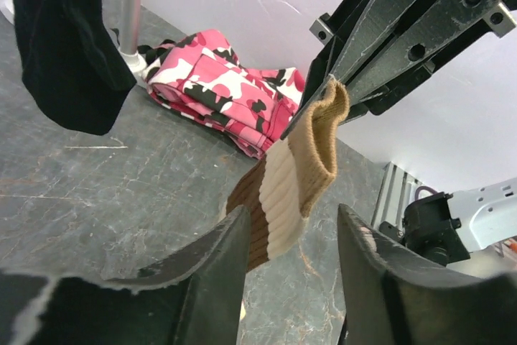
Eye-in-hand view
**how much distance between gripper fingers and the pink camouflage cloth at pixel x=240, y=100**
About 38.8 centimeters from the pink camouflage cloth.

